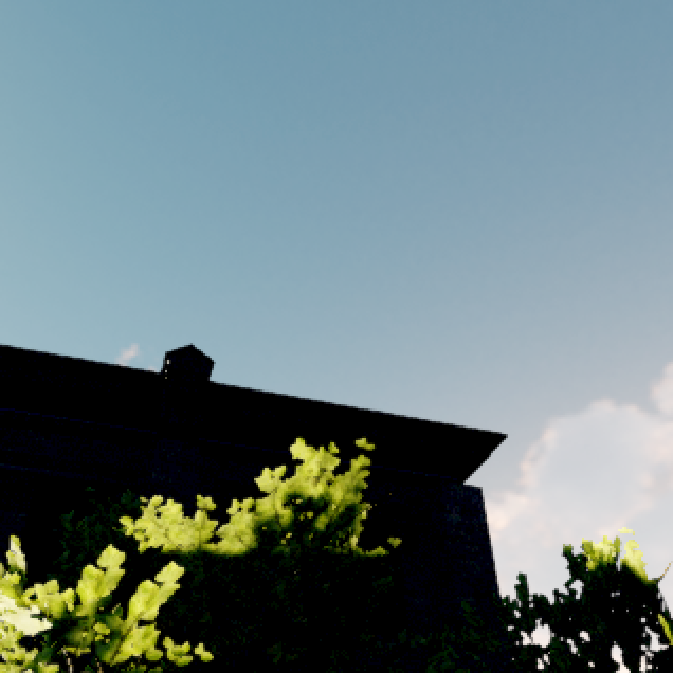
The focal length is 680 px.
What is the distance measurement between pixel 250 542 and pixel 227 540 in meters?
0.22

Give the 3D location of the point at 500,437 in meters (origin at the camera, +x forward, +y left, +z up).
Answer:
(12.55, -3.00, -2.04)

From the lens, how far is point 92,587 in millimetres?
3762

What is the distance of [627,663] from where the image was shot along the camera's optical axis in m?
7.60

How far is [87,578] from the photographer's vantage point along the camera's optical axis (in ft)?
12.3

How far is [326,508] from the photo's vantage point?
6073 millimetres

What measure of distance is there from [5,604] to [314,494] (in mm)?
2911

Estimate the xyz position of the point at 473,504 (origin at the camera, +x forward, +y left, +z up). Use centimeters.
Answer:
(1181, -240, -314)

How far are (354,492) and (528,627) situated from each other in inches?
134

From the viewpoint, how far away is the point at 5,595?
12.1ft

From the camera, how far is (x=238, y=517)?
569cm

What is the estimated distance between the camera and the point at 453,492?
38.9 feet

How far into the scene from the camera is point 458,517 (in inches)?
453

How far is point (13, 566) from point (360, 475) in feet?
10.1

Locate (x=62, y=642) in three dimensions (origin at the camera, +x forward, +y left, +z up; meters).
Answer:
(3.60, 1.61, -1.81)

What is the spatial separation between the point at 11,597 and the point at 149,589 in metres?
0.83

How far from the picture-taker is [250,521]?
574 centimetres
